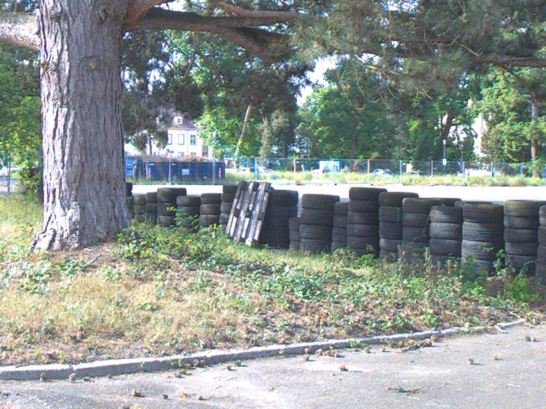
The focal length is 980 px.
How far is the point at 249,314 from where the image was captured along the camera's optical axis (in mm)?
8576

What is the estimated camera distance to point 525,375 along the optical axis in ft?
24.1

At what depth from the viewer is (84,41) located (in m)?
10.7

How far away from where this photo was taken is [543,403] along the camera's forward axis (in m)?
6.49

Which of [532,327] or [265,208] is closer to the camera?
[532,327]

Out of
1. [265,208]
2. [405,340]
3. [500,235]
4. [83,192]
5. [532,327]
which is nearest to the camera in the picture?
[405,340]

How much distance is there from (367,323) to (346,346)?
54 centimetres

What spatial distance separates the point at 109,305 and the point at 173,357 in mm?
1239

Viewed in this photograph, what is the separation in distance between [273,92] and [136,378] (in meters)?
11.0

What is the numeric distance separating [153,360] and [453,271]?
5714 millimetres

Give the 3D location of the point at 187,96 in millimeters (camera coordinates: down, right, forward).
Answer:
(-1909, -1593, 18159)

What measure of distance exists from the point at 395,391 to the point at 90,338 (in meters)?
2.43

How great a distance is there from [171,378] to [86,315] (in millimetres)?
1088

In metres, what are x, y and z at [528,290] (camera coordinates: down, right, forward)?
(0.90, 2.82, 11.07)

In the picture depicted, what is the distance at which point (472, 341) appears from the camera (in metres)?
8.69

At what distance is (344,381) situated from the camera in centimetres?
695

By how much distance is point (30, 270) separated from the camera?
31.4 feet

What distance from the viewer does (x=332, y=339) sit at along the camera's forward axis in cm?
829

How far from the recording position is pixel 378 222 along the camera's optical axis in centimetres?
1571

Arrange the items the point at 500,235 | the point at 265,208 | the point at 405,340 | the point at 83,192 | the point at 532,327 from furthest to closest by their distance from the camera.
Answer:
the point at 265,208 → the point at 500,235 → the point at 83,192 → the point at 532,327 → the point at 405,340

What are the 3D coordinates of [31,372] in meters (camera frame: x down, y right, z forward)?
(1.13, -1.70, 6.90)

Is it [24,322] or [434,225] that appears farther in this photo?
[434,225]

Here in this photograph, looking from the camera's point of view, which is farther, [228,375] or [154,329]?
[154,329]
